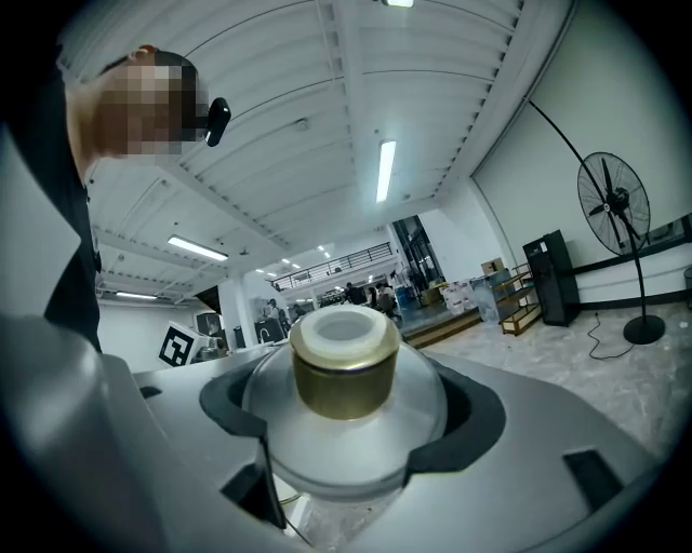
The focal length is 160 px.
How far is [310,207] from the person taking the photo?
2.84m

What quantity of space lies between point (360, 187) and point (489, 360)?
10.079 ft

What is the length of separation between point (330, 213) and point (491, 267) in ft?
10.71

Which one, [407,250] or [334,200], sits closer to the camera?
[334,200]

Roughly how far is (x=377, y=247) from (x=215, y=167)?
5.37 meters

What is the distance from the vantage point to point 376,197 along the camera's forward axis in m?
2.47

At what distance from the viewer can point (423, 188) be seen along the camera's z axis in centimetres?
313.5

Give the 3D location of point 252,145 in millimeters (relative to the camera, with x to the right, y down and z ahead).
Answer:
(-1009, -1357, 1338)

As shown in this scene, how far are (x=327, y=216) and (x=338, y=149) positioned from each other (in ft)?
5.17

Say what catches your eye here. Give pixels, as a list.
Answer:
- container [343,374]

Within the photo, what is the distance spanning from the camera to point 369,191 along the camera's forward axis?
9.200ft

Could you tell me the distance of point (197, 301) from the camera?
4947mm

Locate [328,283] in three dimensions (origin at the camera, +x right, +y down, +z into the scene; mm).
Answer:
(-651, 365, 5492)

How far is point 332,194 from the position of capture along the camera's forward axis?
265.3 centimetres

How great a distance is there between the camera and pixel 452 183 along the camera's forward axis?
2764 mm

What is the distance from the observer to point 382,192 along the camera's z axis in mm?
2377

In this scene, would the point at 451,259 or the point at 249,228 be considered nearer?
the point at 249,228

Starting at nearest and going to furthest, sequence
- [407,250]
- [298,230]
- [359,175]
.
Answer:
1. [359,175]
2. [298,230]
3. [407,250]
